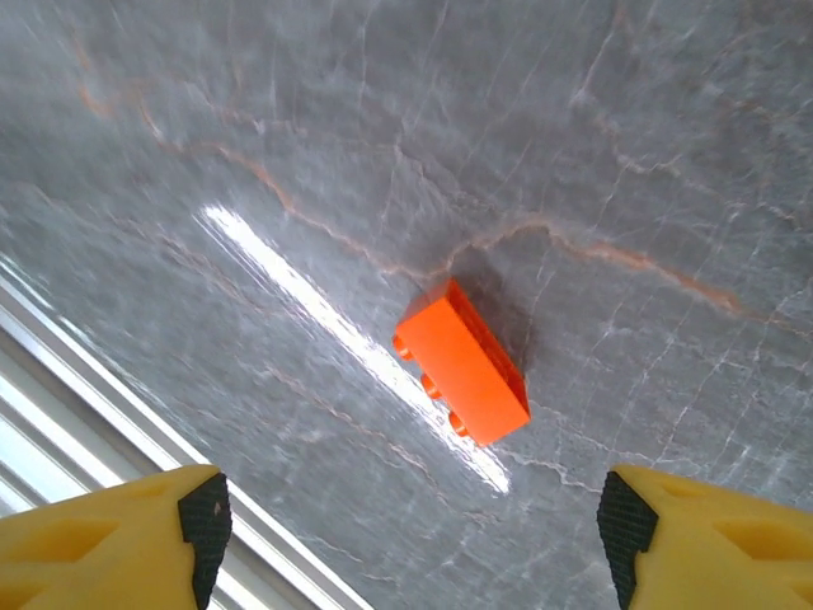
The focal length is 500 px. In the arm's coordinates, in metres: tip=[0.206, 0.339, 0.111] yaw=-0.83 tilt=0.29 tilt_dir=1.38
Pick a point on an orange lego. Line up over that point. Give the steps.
Orange lego: at (464, 367)
Going straight down, the gripper lands at: (448, 371)
Gap right in the image: about 0.005 m
Gap up in the image: about 0.001 m
Image right, in the arm's axes = (cos(yaw), sin(yaw)) = (cos(-0.83), sin(-0.83)) = (0.675, -0.738)
Image up, in the arm's axes = (-sin(yaw), cos(yaw)) = (0.738, 0.675)
Move = gap right * image right + gap up * image up = 0.005 * (0.675, -0.738) + 0.001 * (0.738, 0.675) = (0.004, -0.003) m
New position = tip + move = (0.206, 0.339) + (0.004, -0.003) = (0.210, 0.336) m
Distance to move = sqrt(0.004^2 + (-0.003)^2) = 0.005 m
Lined up before moving (within 0.02 m)? 0.005 < 0.02, so yes
